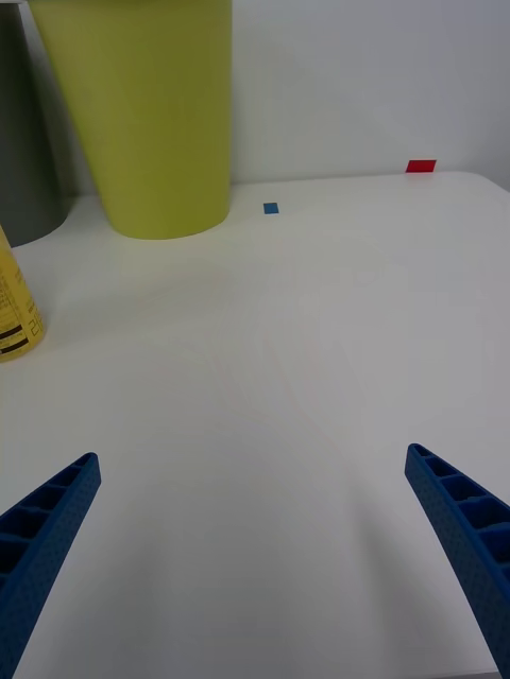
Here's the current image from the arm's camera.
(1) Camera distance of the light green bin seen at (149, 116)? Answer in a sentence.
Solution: The estimated depth of the light green bin seen at (149, 116) from the camera is 403 millimeters.
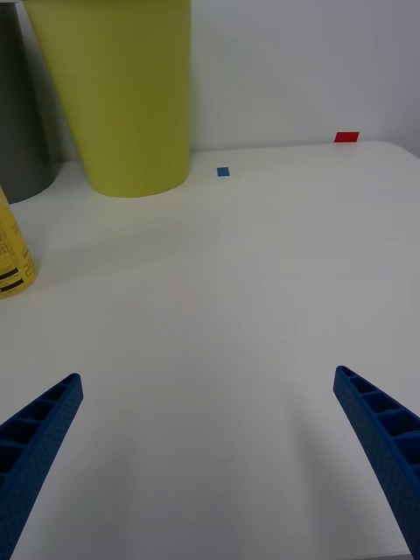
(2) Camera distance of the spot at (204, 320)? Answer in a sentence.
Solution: The estimated depth of the spot at (204, 320) from the camera is 297 millimeters.
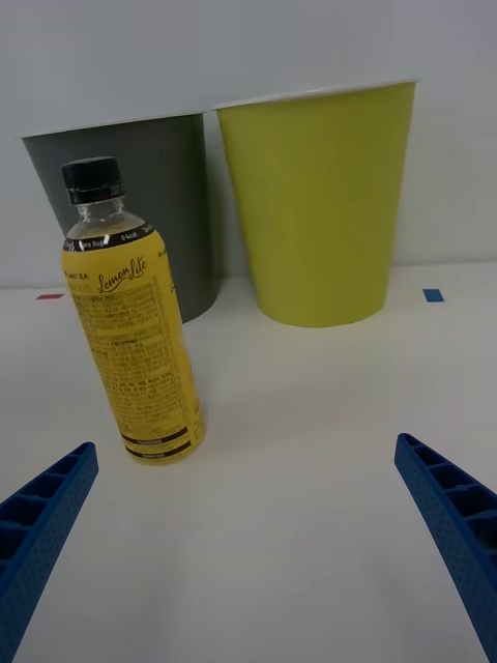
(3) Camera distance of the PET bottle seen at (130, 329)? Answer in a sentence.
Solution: The estimated depth of the PET bottle seen at (130, 329) from the camera is 243 millimeters.
